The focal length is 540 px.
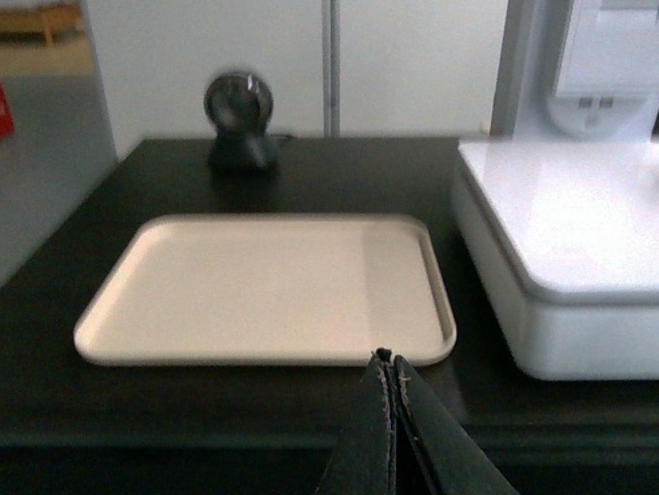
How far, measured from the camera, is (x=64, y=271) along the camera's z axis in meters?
0.537

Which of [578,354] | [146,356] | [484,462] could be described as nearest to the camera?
[484,462]

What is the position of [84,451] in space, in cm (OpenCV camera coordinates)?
(-17.0, 14.2, 37.4)

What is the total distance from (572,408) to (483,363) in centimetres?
6.9

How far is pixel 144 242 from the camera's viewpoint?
568 millimetres

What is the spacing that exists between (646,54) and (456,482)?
0.639 metres

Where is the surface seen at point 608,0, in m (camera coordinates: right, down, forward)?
(0.286, -0.254, 0.539)

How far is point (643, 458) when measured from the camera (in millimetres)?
355

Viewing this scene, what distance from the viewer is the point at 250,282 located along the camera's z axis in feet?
1.670

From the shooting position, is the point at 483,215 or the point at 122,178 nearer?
the point at 483,215

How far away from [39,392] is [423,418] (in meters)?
0.396

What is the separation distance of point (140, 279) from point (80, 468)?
7.33 inches

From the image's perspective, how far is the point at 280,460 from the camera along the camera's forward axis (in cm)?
36.5

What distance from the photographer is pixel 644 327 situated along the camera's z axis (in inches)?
13.74

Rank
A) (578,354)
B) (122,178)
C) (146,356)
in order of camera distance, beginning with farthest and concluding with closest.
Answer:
(122,178), (146,356), (578,354)

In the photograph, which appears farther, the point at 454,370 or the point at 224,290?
the point at 224,290

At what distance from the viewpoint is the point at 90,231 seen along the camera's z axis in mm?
611

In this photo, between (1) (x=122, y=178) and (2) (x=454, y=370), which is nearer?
(2) (x=454, y=370)

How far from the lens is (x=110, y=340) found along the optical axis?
439 mm

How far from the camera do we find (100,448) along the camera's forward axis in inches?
14.66

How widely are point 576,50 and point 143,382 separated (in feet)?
1.754

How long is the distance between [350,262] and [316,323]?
100 millimetres

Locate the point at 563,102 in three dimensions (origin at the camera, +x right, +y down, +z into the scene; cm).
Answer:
(27.0, -16.8, 61.1)
